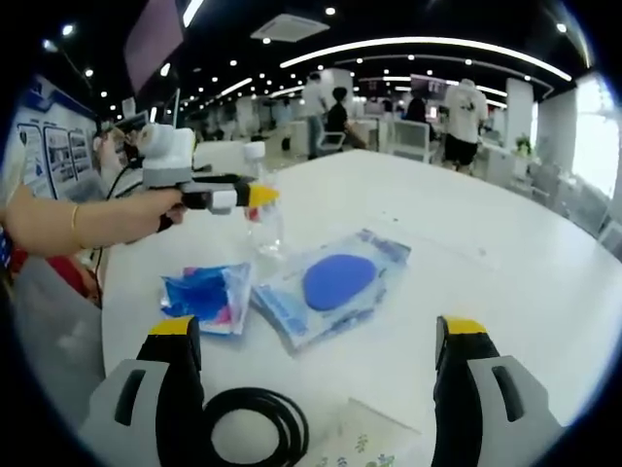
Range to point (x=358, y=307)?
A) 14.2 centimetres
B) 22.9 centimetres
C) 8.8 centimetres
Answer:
B) 22.9 centimetres
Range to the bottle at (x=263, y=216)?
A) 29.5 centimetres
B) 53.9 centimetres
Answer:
A) 29.5 centimetres
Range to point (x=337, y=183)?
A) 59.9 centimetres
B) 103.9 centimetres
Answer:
A) 59.9 centimetres
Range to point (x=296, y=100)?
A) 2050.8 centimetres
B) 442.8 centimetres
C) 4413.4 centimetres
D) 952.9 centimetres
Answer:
B) 442.8 centimetres
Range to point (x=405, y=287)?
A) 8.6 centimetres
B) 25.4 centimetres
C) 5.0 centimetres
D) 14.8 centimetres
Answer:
B) 25.4 centimetres
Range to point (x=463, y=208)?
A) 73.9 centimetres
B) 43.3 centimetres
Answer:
B) 43.3 centimetres
